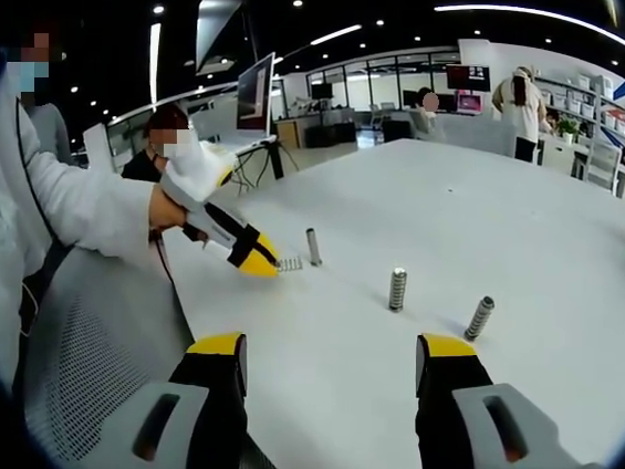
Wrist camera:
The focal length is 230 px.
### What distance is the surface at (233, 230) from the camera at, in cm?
Maybe 29.7 cm.

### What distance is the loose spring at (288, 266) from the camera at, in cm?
It's 35.3 cm away.

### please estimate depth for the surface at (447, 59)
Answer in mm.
3485 mm from the camera.

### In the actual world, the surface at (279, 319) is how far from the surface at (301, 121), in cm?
About 539.0 cm.

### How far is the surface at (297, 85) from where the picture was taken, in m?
Close to 5.334 m.

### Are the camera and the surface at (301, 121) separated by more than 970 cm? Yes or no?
No.

